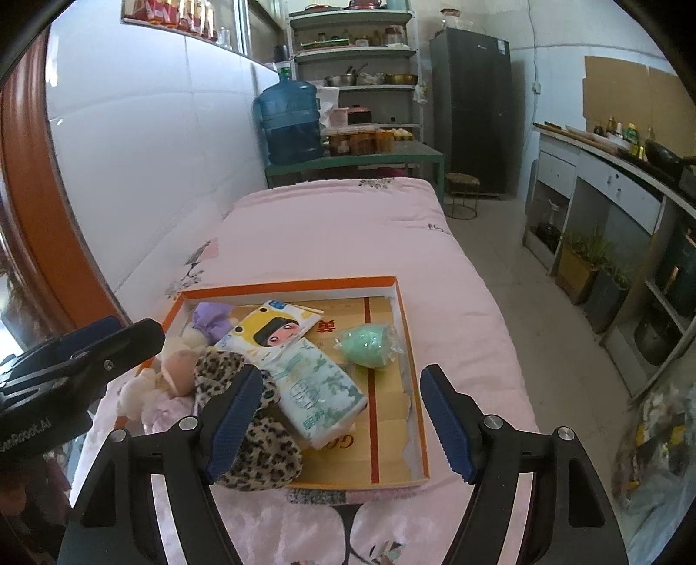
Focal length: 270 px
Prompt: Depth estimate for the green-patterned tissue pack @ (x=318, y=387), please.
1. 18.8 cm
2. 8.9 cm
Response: 1. 18.8 cm

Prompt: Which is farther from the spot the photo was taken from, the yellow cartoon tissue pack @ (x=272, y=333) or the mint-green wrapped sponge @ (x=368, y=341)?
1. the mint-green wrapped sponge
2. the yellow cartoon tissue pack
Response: 2. the yellow cartoon tissue pack

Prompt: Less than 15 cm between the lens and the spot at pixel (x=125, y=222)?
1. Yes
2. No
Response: 2. No

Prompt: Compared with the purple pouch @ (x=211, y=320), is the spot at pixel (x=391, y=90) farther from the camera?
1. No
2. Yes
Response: 2. Yes

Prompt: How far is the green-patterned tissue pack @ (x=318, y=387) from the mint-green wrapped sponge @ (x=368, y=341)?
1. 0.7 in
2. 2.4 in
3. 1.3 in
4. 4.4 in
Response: 2. 2.4 in

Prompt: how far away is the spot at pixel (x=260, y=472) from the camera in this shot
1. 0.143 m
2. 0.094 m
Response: 1. 0.143 m

